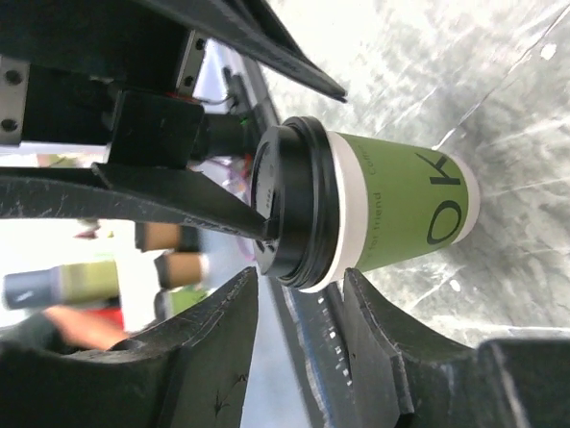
the black lid at (294, 192) approach-axis distance ahead of gripper ... 1.4 in.
the cup at (350, 201) left-right relation to gripper ... Right.
the cup at (350, 201) approach depth from the gripper tips ... 1.3 in.
